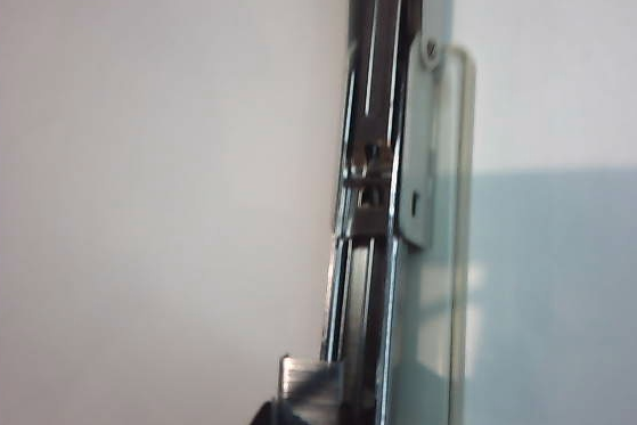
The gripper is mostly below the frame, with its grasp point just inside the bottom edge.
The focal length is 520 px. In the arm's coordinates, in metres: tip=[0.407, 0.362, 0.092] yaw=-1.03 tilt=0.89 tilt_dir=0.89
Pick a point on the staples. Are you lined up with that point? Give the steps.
Staples: at (310, 382)
Going straight down, the gripper lands at: (305, 417)
Error right in the picture ~ 0.002 m
Error up in the picture ~ 0.007 m
Picture right, in the arm's axes = (cos(yaw), sin(yaw)) = (cos(-1.03), sin(-1.03)) = (0.515, -0.857)
Picture up, in the arm's axes = (-sin(yaw), cos(yaw)) = (0.857, 0.515)
Move = error right * picture right + error up * picture up = 0.002 * (0.515, -0.857) + 0.007 * (0.857, 0.515) = (0.007, 0.002) m
New position = tip + move = (0.407, 0.362) + (0.007, 0.002) = (0.414, 0.364) m
Distance to move = sqrt(0.007**2 + 0.002**2) = 0.007 m
Lined up (within 0.02 m)? 0.007 < 0.02, so yes
